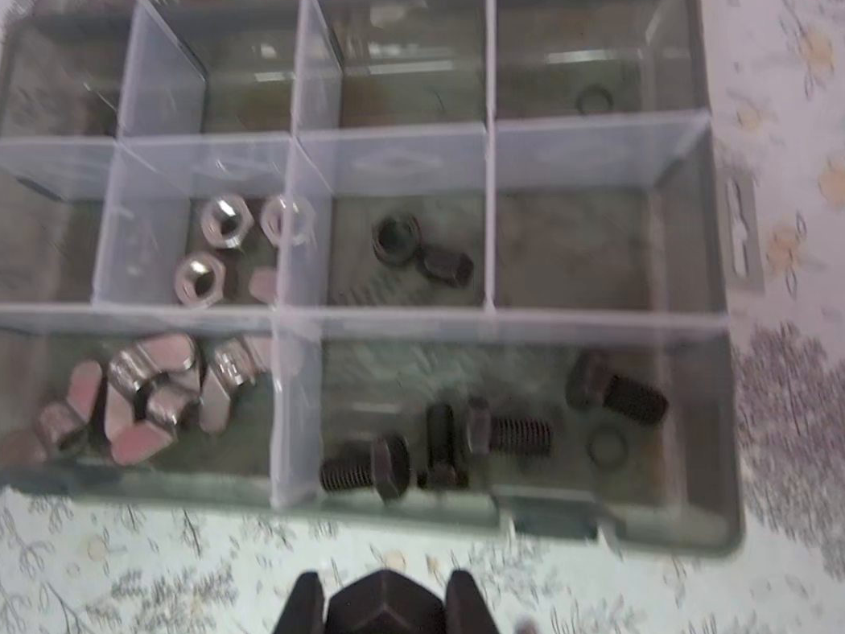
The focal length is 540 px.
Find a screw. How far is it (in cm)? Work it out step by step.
Position in the image: (495, 435)
Edge pixels: (464, 427), (550, 427)
Apparent size = 550 - 464 = 86 px
Physical size ≈ 3.4 cm
Depth = focal length · physical size / apparent size = 540 · 3.4 / 86 = 21.3 cm
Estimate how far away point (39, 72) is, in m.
0.267
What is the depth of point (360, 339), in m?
0.240
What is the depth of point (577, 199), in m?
0.240
